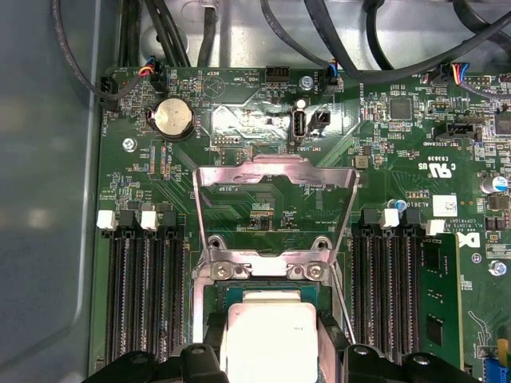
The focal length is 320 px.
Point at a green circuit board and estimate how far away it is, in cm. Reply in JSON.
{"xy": [378, 133], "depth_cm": 17.1}
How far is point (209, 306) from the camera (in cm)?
15.9
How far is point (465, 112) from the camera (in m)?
0.17
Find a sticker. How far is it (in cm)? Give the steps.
Location: (444, 203)
Opposite edges: (433, 205), (456, 205)
Size in the image = 456 - 433 = 23 px
Physical size ≈ 1.3 cm
Depth = focal length · physical size / size in the image = 320 · 1.3 / 23 = 18.1 cm
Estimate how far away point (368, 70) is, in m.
0.18
